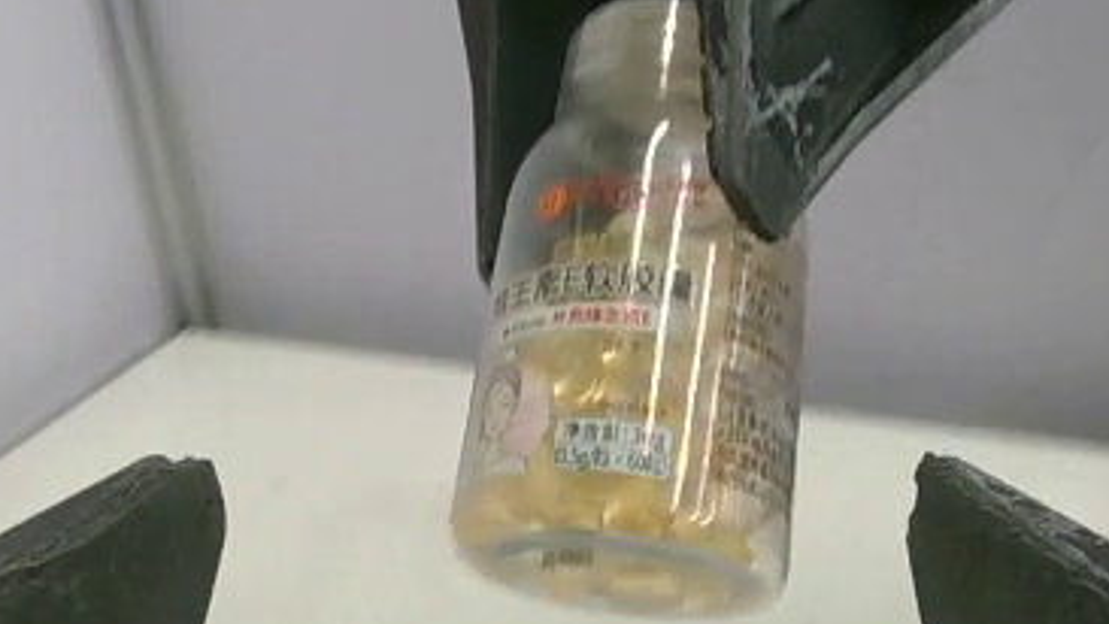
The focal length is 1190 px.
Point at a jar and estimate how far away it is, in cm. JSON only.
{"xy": [625, 480], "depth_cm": 15.6}
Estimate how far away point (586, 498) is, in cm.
15.6
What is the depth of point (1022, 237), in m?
0.697
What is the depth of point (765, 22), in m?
0.180
